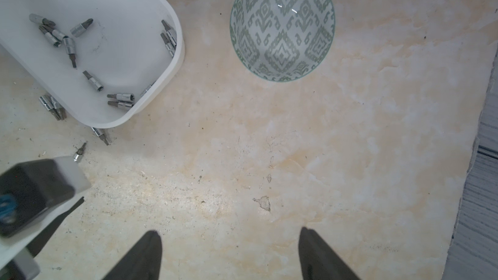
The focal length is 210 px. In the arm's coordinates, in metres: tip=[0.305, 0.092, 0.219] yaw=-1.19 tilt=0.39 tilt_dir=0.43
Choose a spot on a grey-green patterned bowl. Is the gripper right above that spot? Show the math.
Grey-green patterned bowl: at (282, 13)
Going straight down, the gripper lands at: (234, 140)
Offset right in the image ≈ 0.062 m
Offset up in the image ≈ 0.163 m
Image right, in the arm's axes = (cos(yaw), sin(yaw)) = (cos(-1.19), sin(-1.19)) = (0.372, -0.928)
Image up, in the arm's axes = (-sin(yaw), cos(yaw)) = (0.928, 0.372)
Move = offset right × image right + offset up × image up = 0.062 × (0.372, -0.928) + 0.163 × (0.928, 0.372) = (0.174, 0.003) m
Goal = tip + move = (0.305, 0.092) + (0.174, 0.003) = (0.479, 0.095) m
Distance to move = √(0.174² + 0.003²) = 0.174 m
Lined up (within 0.02 m)? 0.174 ≥ 0.02, so no
